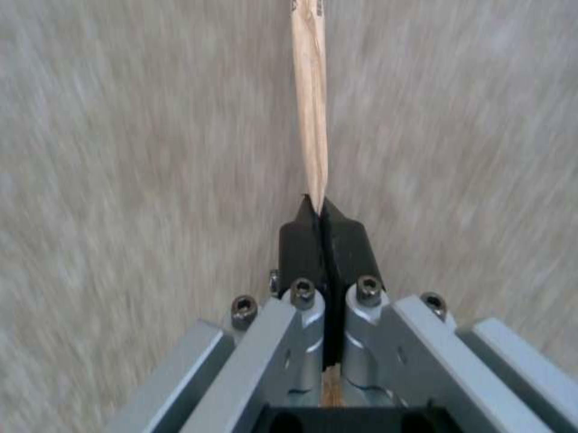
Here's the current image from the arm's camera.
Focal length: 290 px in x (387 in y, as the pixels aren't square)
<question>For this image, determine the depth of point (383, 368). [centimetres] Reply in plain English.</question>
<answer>Estimated at 8.6 cm.</answer>
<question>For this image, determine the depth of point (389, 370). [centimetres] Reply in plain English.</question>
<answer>Estimated at 8.3 cm.</answer>
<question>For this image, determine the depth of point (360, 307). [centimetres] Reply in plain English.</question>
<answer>Estimated at 9.0 cm.</answer>
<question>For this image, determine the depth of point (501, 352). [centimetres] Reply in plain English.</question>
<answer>Estimated at 6.7 cm.</answer>
